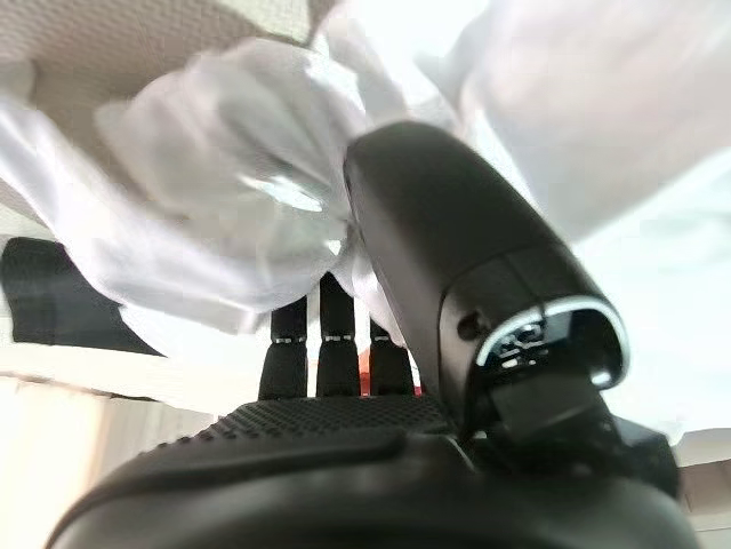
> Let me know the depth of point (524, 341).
about 5.0 cm
